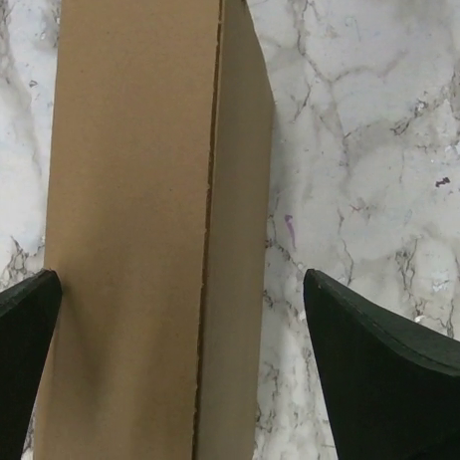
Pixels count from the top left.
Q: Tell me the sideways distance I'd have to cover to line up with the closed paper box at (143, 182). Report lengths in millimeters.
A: Left by 12 millimeters.
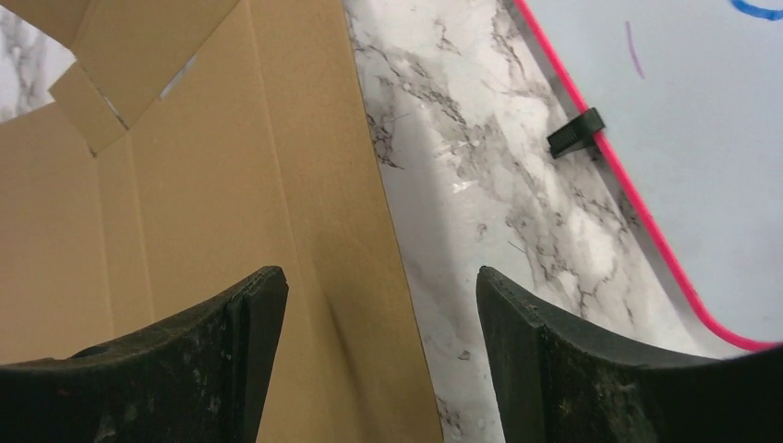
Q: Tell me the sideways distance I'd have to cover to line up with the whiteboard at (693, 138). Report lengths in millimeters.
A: Right by 145 millimeters.
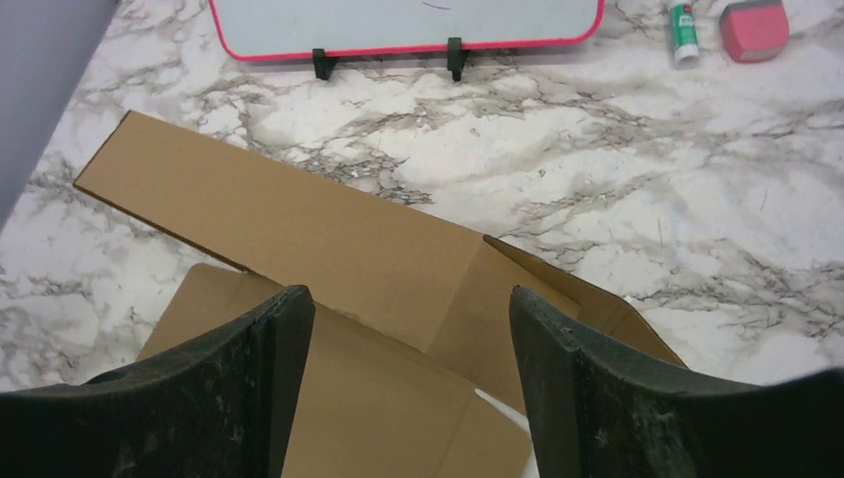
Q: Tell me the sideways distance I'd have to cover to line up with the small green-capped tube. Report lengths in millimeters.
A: Right by 244 millimeters.
